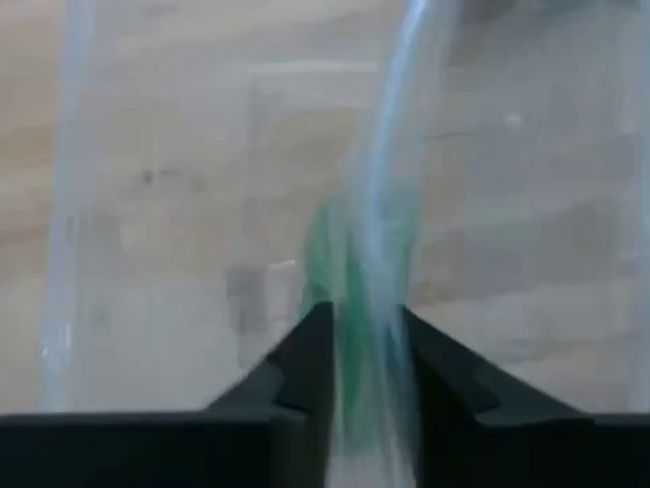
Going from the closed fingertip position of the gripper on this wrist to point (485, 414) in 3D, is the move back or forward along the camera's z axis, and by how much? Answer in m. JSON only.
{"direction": "back", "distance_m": 0.052}

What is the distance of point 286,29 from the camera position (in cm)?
29.6

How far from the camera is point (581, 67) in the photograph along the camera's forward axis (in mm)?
281

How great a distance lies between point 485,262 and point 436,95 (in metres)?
0.113

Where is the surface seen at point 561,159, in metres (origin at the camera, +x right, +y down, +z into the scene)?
(0.150, -0.054, 0.279)

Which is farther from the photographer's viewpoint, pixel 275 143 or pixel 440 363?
pixel 275 143

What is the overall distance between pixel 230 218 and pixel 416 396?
0.233 metres

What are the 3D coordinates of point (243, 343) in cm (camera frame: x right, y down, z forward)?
(-5.4, 6.6, 28.8)

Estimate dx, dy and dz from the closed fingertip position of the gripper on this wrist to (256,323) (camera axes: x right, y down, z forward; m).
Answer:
(-0.055, 0.033, 0.179)

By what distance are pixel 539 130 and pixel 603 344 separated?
0.140m

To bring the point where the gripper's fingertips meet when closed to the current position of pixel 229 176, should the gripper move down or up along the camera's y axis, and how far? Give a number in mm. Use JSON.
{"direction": "up", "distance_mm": 64}

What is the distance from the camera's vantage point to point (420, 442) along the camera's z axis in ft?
0.253

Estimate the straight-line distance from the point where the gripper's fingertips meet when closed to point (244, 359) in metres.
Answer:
0.198

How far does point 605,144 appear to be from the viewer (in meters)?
0.277

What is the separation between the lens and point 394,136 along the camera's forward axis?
0.943 ft

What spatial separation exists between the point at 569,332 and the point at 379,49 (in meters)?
0.219

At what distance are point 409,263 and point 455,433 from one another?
0.224 meters

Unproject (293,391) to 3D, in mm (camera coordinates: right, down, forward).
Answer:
(-5, 21, 63)

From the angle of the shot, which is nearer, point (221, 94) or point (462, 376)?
point (462, 376)

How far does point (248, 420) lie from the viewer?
0.035m

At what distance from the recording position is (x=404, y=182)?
28.5 cm

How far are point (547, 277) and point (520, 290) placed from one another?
0.019 meters

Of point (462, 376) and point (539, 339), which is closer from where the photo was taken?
point (462, 376)

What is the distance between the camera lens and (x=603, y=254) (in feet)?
0.900

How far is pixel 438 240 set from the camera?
0.925ft
